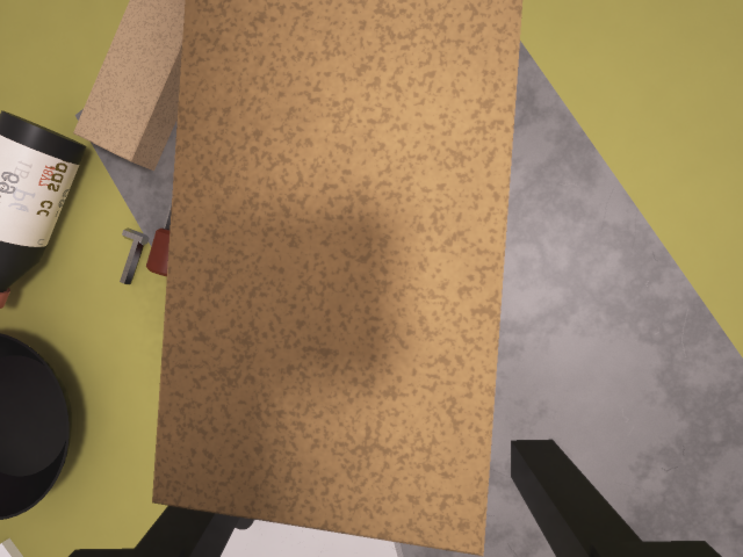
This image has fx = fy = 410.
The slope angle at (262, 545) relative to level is 0 degrees.
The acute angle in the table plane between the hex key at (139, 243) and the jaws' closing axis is 68 degrees.
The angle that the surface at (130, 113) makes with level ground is 0 degrees.
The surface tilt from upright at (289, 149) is 90 degrees.
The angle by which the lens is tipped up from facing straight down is 8 degrees.
